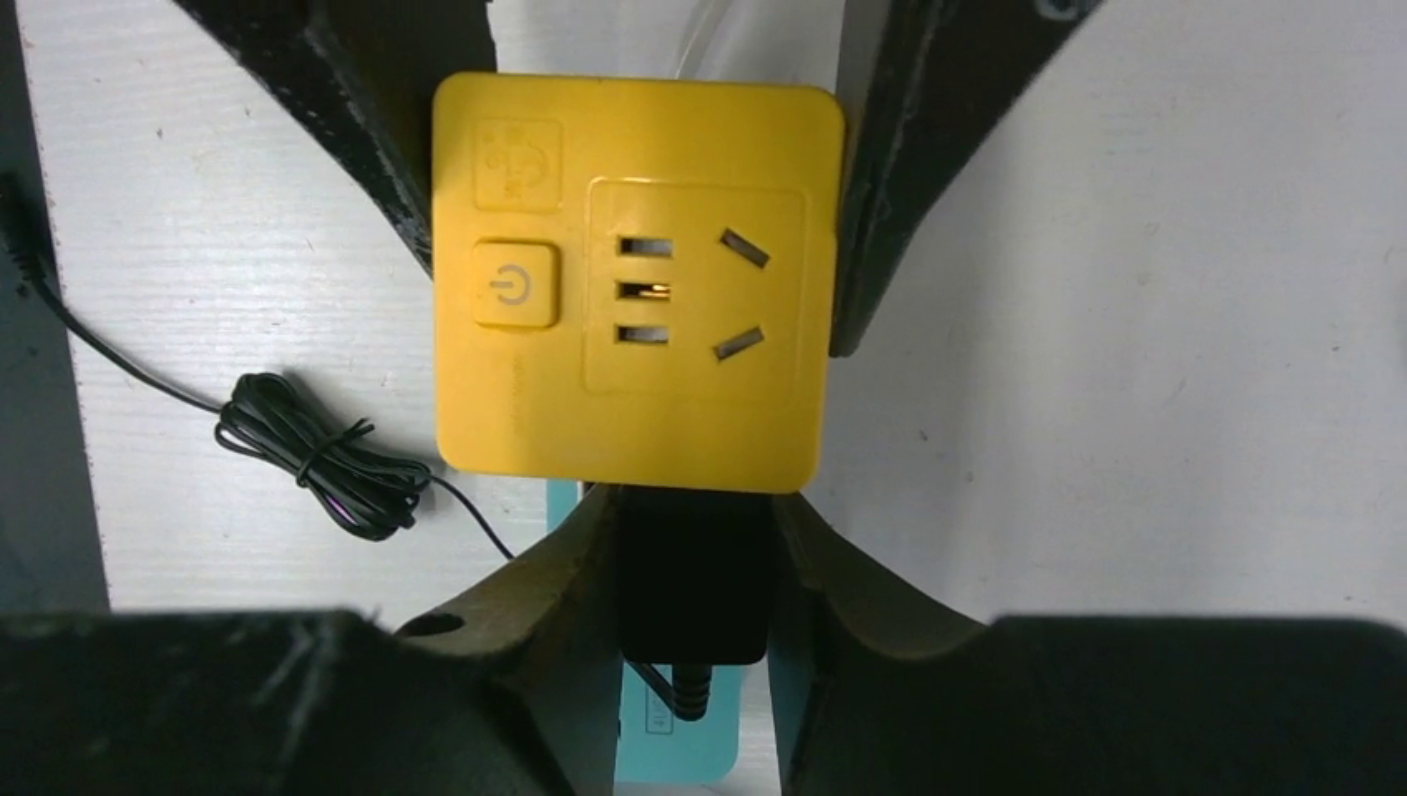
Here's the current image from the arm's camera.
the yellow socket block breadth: 5 cm.
